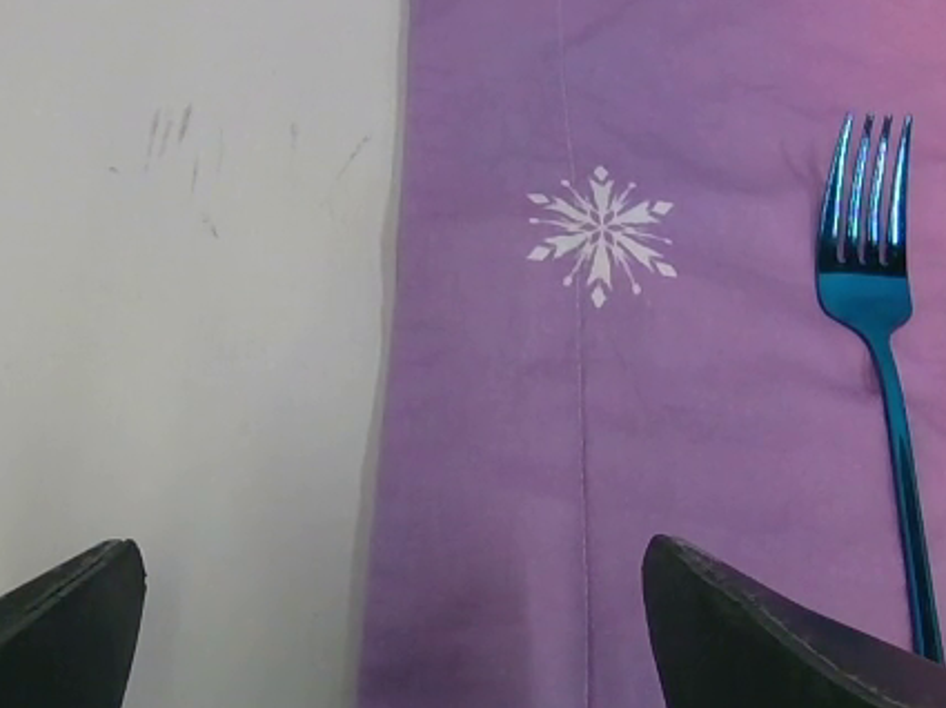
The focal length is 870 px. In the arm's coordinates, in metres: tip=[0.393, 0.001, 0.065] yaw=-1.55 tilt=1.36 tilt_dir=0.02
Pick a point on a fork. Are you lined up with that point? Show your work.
Fork: at (882, 361)
Where the gripper would land if lowered straight down: (385, 634)
Offset right in the picture ≈ 0.123 m
Offset up in the picture ≈ 0.068 m
Picture right, in the arm's axes = (cos(yaw), sin(yaw)) = (cos(-1.55), sin(-1.55)) = (0.021, -1.000)
Picture up, in the arm's axes = (-sin(yaw), cos(yaw)) = (1.000, 0.021)
Move = offset right × picture right + offset up × picture up = 0.123 × (0.021, -1.000) + 0.068 × (1.000, 0.021) = (0.071, -0.122) m
Goal = tip + move = (0.393, 0.001) + (0.071, -0.122) = (0.464, -0.121) m
Distance to move = √(0.071² + (-0.122)²) = 0.141 m
Lined up (within 0.02 m)? 0.141 ≥ 0.02, so no
